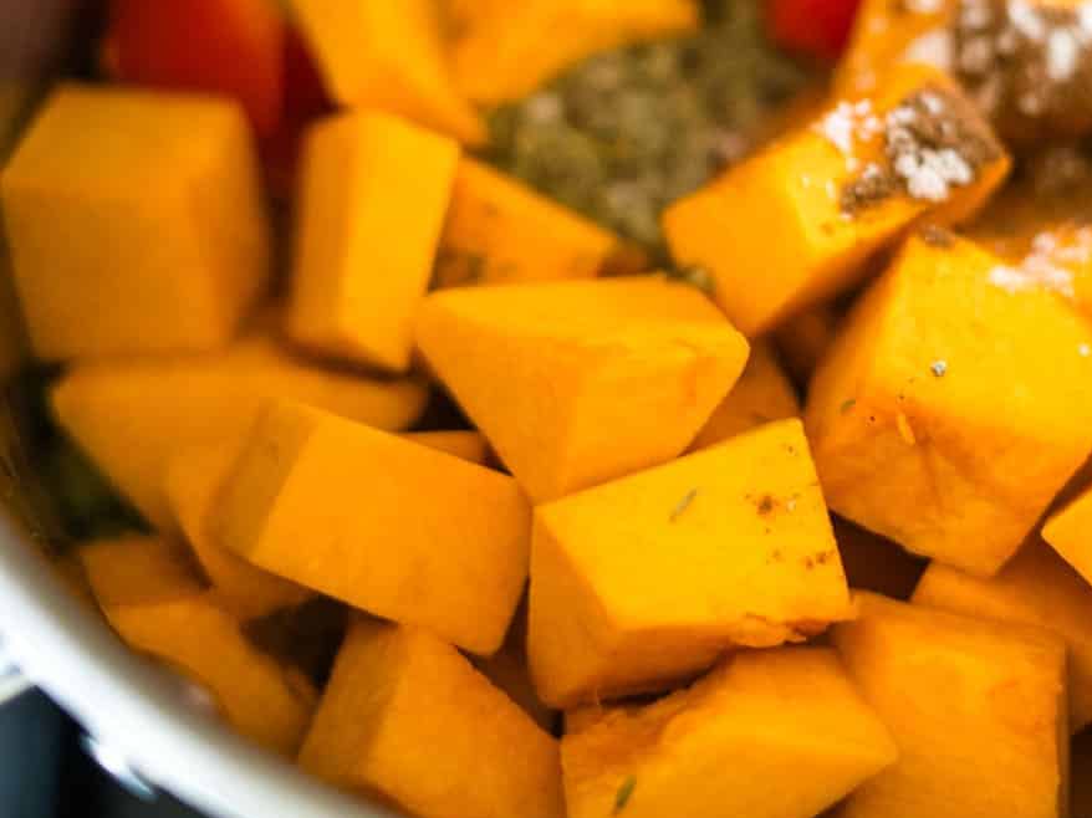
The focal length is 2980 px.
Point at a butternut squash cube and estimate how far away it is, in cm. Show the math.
Position in the image: (207, 408)
Edges: (59, 427), (422, 382)
Size in the image = sqrt((422 - 59)^2 + (427 - 382)^2) = 366 px
Actual size: about 4.1 cm
Depth = focal length * actual size / size in the image = 2980 * 4.1 / 366 = 33.4 cm
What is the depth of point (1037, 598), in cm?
32.1
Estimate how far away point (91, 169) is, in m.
0.34
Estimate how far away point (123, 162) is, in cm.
34.3
